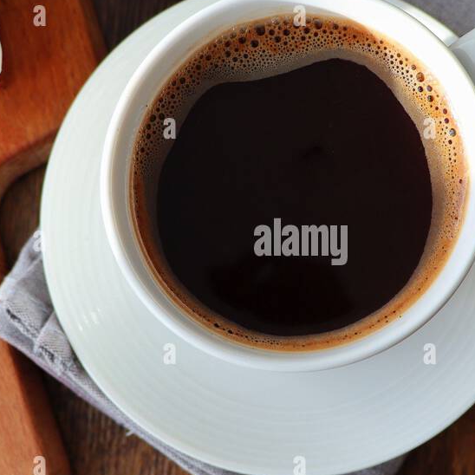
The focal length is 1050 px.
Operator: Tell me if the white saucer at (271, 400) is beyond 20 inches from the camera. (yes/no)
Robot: No.
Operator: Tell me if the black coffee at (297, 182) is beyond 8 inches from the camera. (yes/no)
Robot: Yes.
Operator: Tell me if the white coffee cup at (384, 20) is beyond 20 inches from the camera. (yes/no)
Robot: No.
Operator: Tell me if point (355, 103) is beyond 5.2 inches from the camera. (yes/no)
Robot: Yes.
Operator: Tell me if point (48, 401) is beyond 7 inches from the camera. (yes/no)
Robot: Yes.
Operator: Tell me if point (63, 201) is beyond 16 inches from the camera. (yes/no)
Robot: No.
